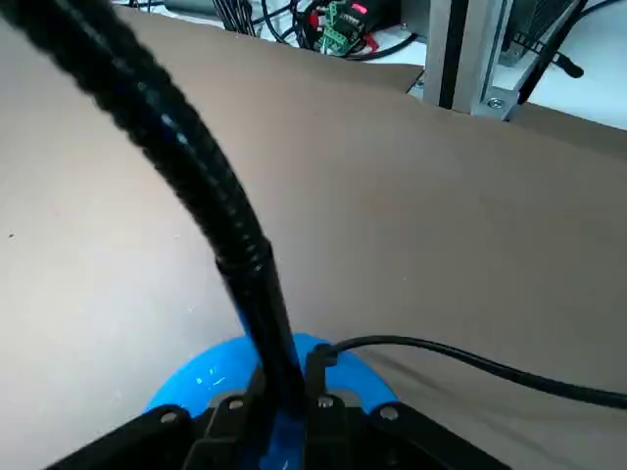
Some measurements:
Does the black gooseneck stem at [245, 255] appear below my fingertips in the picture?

No.

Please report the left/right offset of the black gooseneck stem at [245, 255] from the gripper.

Approximately 0.005 meters left.

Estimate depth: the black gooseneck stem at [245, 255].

The camera is 0.073 meters from the black gooseneck stem at [245, 255].

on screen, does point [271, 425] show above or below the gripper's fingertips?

In the image, point [271, 425] is below the gripper's fingertips.

